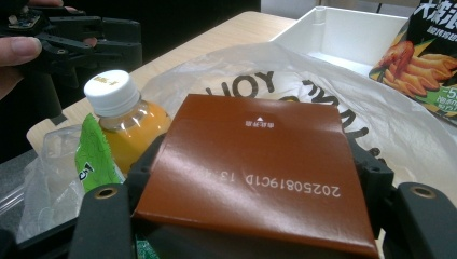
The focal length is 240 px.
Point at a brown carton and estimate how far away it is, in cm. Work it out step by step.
Position in the image: (253, 173)
Opposite edges: (159, 150), (359, 183)
Span in pixels = √((359 − 159)² + (183 − 150)²) = 203 px
True span ≈ 6.2 cm
Depth = focal length × true span ÷ span in pixels = 240 × 6.2 ÷ 203 = 7.3 cm
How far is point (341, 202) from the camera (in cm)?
6.3
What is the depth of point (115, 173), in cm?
11.9
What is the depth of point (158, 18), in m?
1.249
